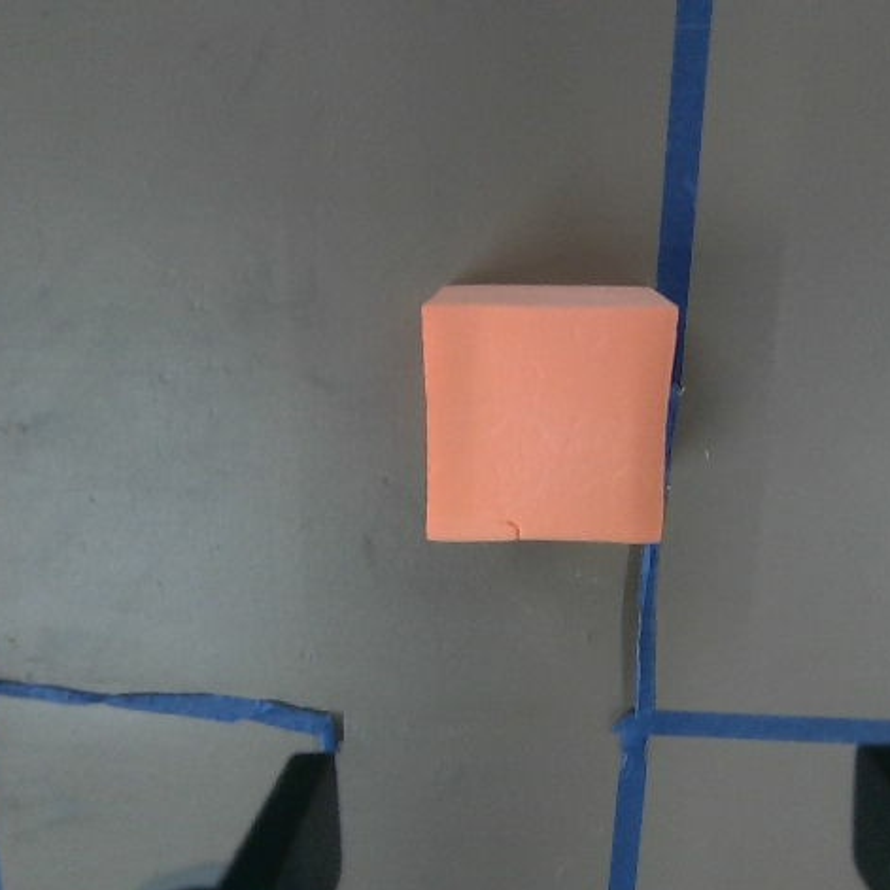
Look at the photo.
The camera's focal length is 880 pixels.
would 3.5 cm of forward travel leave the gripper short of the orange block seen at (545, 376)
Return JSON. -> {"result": true}
